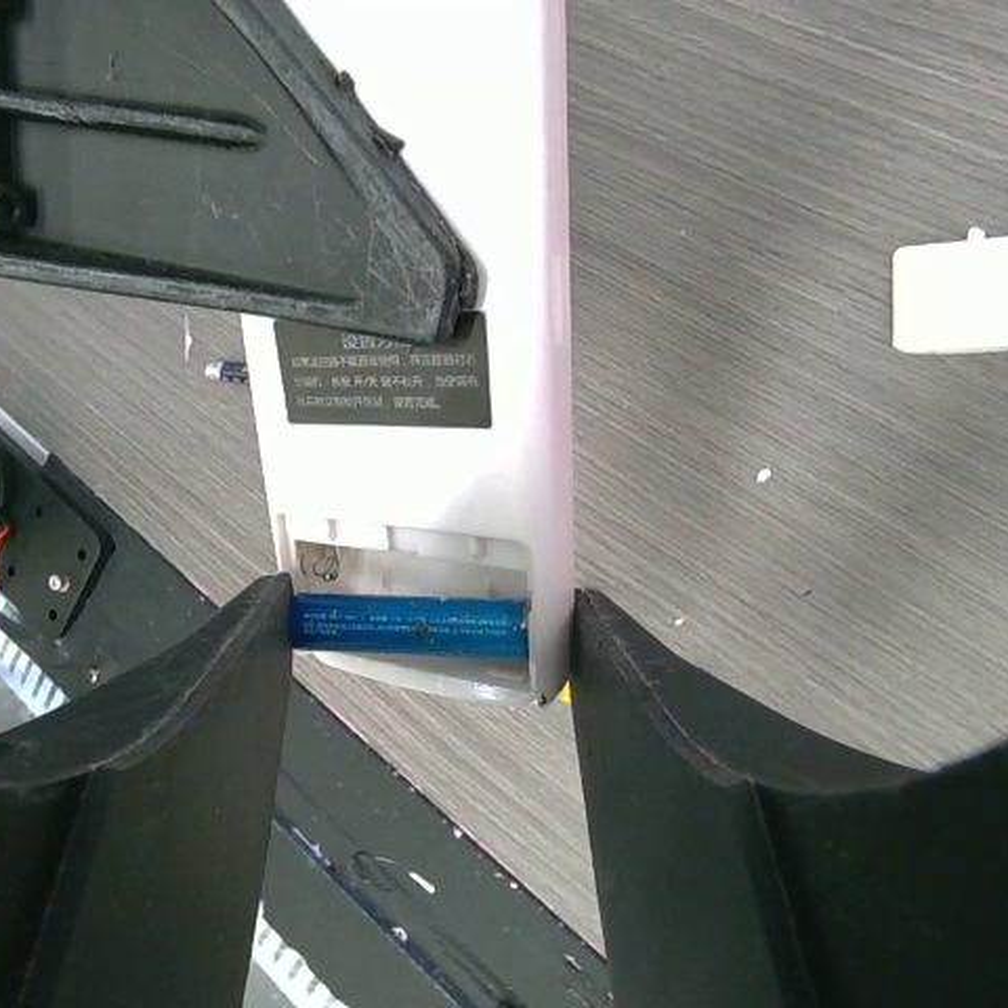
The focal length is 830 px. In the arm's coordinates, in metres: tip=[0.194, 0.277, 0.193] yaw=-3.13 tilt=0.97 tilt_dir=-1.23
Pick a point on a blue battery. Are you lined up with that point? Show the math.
Blue battery: pixel (376, 624)
Going straight down, the gripper lands at: (433, 602)
Offset right in the picture ≈ -0.002 m
Offset up in the picture ≈ -0.002 m
Picture right, in the arm's axes = (cos(yaw), sin(yaw)) = (cos(-3.13), sin(-3.13)) = (-1.000, -0.012)
Picture up, in the arm's axes = (-sin(yaw), cos(yaw)) = (0.012, -1.000)
Move = offset right × picture right + offset up × picture up = -0.002 × (-1.000, -0.012) + (-0.002) × (0.012, -1.000) = (0.002, 0.002) m
New position = tip + move = (0.194, 0.277) + (0.002, 0.002) = (0.196, 0.279) m
Length of the move = √(0.002² + 0.002²) = 0.003 m
Lined up (within 0.02 m)? 0.003 < 0.02, so yes
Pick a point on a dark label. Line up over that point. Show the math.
Dark label: pixel (341, 376)
Going straight down, the gripper lands at: (433, 602)
Offset right in the picture ≈ -0.003 m
Offset up in the picture ≈ 0.037 m
Picture right, in the arm's axes = (cos(yaw), sin(yaw)) = (cos(-3.13), sin(-3.13)) = (-1.000, -0.012)
Picture up, in the arm's axes = (-sin(yaw), cos(yaw)) = (0.012, -1.000)
Move = offset right × picture right + offset up × picture up = -0.003 × (-1.000, -0.012) + 0.037 × (0.012, -1.000) = (0.003, -0.037) m
New position = tip + move = (0.194, 0.277) + (0.003, -0.037) = (0.197, 0.240) m
Length of the move = √(0.003² + (-0.037)²) = 0.037 m
Lined up before the move (within 0.02 m)? 0.037 ≥ 0.02, so no
